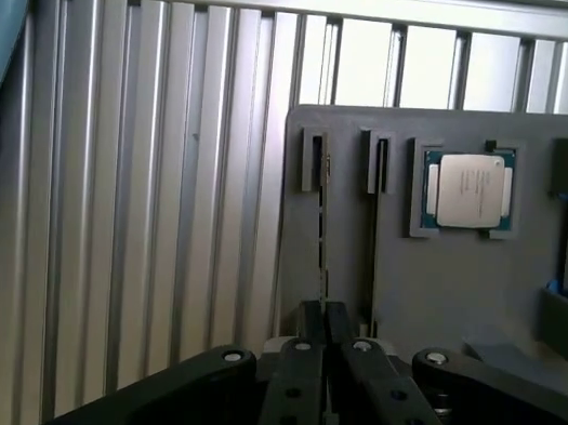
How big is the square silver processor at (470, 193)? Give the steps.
Actual span: about 4.2 cm
Endpoints: (470, 155), (470, 227)
Span in pixels = 227 - 155 = 72 px
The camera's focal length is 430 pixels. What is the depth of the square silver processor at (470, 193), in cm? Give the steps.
Depth = focal length * actual span / span in pixels = 430 * 4.2 / 72 = 25.1 cm
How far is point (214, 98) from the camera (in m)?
0.26
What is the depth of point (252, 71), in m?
0.26
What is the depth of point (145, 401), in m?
0.08
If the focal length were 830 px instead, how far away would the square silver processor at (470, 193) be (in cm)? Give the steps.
Depth = focal length * actual span / span in pixels = 830 * 4.2 / 72 = 48.4 cm
